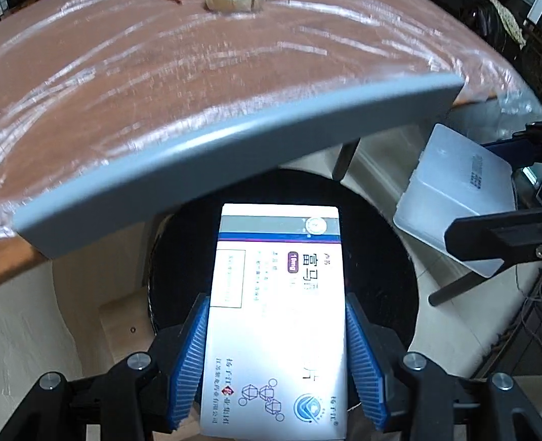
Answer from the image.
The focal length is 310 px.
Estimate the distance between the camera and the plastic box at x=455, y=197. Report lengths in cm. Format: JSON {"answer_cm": 10.1}
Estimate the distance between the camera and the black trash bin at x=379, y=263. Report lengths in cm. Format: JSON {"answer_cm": 25.9}
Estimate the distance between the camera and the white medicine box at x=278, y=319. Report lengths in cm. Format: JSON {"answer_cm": 10.0}
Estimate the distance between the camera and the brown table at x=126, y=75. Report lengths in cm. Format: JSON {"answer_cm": 17.4}
